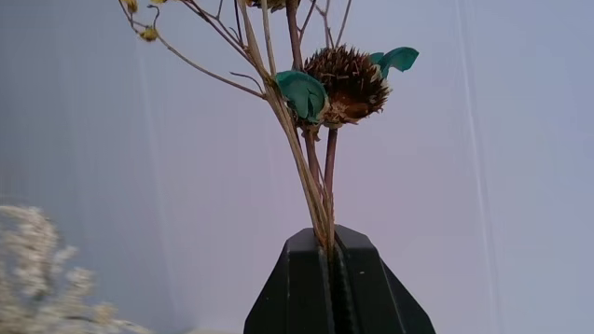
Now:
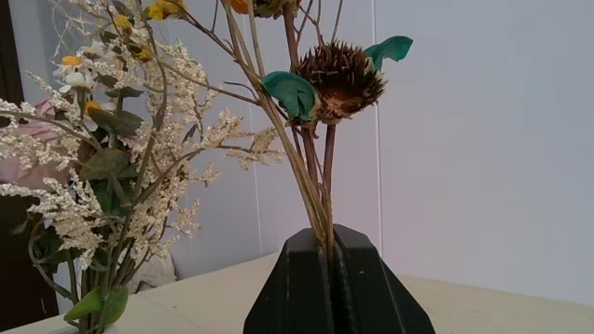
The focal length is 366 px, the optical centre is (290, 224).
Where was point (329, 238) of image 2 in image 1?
on the gripper
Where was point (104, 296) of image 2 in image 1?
out of view
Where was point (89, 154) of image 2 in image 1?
out of view
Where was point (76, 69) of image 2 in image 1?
out of view
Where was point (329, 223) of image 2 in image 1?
on the gripper
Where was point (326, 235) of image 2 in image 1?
on the gripper
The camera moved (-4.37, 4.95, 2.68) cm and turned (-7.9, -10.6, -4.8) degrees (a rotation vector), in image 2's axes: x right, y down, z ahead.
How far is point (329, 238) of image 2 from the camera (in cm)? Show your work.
Match in image 1: it moves with the camera, so can't triangulate
Estimated depth ≈ 8.7 cm
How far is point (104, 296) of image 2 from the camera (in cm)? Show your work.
Match in image 1: out of view, so can't triangulate
Estimated depth ≈ 19.6 cm
